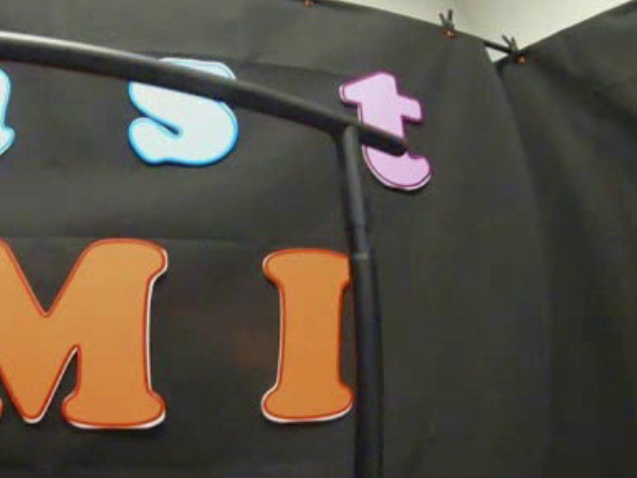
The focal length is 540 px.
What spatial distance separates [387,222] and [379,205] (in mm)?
38

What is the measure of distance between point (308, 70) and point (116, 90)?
0.392 m

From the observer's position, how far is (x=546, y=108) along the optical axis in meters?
1.169

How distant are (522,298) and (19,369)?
95.4 centimetres

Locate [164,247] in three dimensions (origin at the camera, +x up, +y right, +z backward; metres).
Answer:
(-0.013, -0.247, -0.834)

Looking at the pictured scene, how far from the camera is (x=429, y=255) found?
0.999 metres

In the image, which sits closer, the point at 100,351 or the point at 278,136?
the point at 100,351

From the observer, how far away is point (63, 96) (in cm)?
86.8

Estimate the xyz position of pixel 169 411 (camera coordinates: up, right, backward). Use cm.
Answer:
(-29.8, -22.1, -74.4)

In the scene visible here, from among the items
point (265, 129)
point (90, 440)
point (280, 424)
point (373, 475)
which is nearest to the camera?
point (373, 475)

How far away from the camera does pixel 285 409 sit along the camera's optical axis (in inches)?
32.02

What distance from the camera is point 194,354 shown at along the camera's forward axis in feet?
2.589

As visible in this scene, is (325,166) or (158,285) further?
(325,166)

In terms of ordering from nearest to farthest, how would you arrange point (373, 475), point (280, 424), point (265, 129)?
point (373, 475), point (280, 424), point (265, 129)

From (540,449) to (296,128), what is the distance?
860 millimetres

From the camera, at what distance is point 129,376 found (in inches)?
29.17

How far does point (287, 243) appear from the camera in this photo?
0.912m

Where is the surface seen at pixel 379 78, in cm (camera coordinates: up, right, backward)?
(40.0, 15.5, -112.3)

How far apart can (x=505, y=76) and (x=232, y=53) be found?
712 mm

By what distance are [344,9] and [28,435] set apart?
123.1 centimetres

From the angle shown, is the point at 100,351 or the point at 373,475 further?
the point at 100,351

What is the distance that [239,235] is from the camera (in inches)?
34.89

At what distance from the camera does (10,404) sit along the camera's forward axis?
0.659 meters
